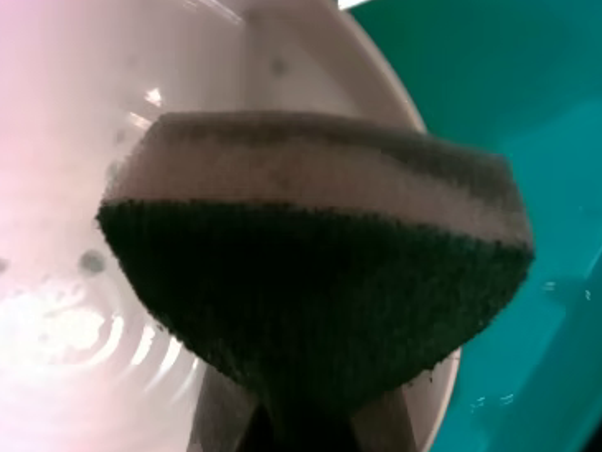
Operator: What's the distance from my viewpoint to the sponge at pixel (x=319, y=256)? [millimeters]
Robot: It's roughly 67 millimeters from the lens.
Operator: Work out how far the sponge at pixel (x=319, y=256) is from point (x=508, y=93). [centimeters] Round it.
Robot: Best guess: 8 centimeters.
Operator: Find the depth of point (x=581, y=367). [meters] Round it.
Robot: Depth: 0.14 meters.
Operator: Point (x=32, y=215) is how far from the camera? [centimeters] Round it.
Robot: It's about 11 centimeters away.
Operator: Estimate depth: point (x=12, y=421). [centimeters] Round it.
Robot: 13 centimeters or so.
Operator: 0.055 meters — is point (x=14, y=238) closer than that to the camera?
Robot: no
